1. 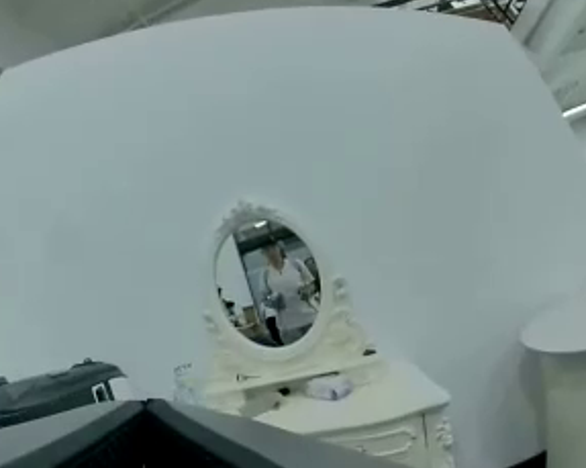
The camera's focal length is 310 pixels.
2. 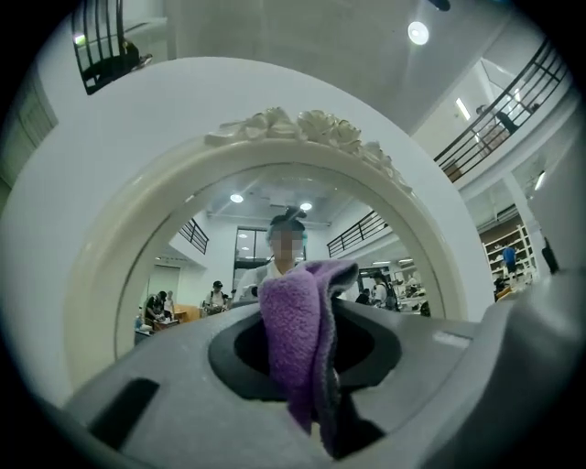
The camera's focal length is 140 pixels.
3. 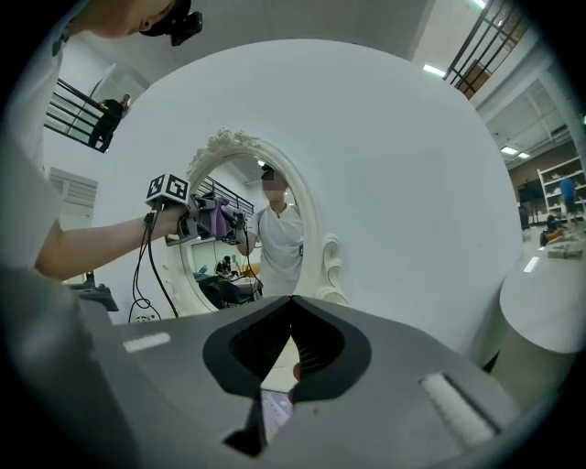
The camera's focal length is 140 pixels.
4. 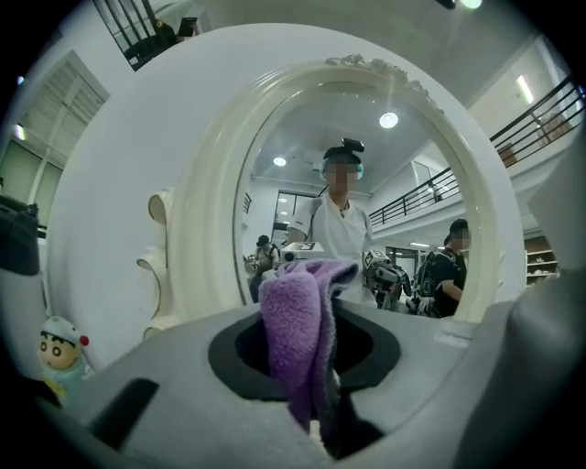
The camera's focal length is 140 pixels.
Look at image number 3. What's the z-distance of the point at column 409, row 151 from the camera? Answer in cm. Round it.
The camera depth at the point at column 409, row 151 is 35 cm.

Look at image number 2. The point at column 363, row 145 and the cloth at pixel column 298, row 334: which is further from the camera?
Of the point at column 363, row 145 and the cloth at pixel column 298, row 334, the more remote from the camera is the point at column 363, row 145.

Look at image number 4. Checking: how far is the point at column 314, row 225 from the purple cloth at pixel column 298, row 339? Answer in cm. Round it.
Taking depth into account, the point at column 314, row 225 and the purple cloth at pixel column 298, row 339 are 57 cm apart.

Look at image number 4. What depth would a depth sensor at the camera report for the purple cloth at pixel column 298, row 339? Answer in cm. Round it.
From where the picture was taken, the purple cloth at pixel column 298, row 339 is about 6 cm away.

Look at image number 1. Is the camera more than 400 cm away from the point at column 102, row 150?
no

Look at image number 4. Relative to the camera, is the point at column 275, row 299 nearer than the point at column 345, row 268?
yes

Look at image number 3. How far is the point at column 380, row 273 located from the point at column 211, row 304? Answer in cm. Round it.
The vector from the point at column 380, row 273 to the point at column 211, row 304 has a length of 56 cm.

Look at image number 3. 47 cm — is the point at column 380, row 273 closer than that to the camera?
yes

